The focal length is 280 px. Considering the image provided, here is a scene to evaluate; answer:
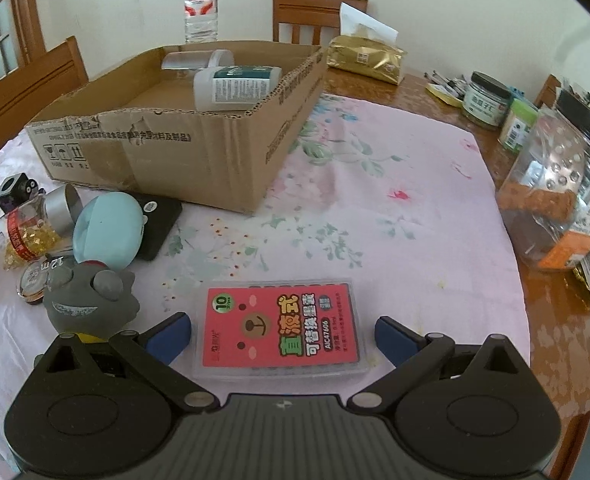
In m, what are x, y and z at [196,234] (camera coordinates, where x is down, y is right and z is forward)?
(-0.004, -0.067, 0.185)

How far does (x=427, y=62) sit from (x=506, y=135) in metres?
0.96

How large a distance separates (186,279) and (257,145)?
0.09 m

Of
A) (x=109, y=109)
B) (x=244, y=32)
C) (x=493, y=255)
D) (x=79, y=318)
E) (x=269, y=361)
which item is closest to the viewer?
(x=79, y=318)

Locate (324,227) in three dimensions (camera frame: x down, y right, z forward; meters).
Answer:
(-0.009, 0.020, 0.194)

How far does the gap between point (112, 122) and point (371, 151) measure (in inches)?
8.81

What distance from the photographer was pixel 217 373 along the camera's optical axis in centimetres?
12.9

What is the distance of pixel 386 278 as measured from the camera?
0.17 meters

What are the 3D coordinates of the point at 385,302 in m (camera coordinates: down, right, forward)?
(0.036, 0.054, 0.159)

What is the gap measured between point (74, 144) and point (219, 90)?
0.14m

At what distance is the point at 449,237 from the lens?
0.20 metres

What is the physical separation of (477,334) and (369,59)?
17.22 inches

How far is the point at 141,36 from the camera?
105.3 cm

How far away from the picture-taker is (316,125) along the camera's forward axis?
284 mm

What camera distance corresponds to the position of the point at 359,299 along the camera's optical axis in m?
0.16

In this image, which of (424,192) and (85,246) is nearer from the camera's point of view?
(85,246)

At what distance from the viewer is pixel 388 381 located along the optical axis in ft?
0.20

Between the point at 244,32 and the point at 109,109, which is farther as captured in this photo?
the point at 244,32

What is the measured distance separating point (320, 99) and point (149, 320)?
12.45 inches

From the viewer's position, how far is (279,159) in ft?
0.71

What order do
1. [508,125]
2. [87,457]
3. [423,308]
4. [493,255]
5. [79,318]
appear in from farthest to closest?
[508,125]
[493,255]
[423,308]
[79,318]
[87,457]

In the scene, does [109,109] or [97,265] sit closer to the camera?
[97,265]

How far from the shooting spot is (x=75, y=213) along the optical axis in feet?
0.54
